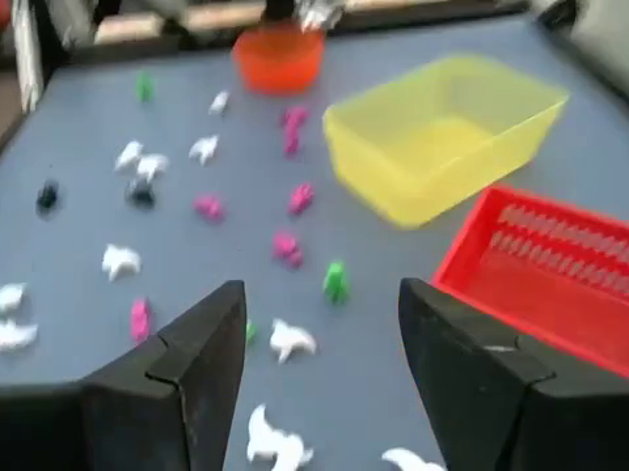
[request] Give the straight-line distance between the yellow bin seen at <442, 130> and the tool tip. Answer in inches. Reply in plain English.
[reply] The Euclidean distance from the gripper fingertips to the yellow bin seen at <442, 130> is 16.0in.
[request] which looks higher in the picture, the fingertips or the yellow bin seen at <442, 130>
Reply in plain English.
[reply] The yellow bin seen at <442, 130> is higher in the picture.
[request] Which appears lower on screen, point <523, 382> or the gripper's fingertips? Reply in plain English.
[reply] Point <523, 382> is lower in the frame.
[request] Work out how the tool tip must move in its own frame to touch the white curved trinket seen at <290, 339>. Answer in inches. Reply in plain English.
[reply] In the end effector's own frame, reaching the white curved trinket seen at <290, 339> takes a move of 0.2in to the left, 4.6in down and 6.2in forward.
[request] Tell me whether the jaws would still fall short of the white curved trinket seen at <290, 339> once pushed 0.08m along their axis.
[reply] Yes.
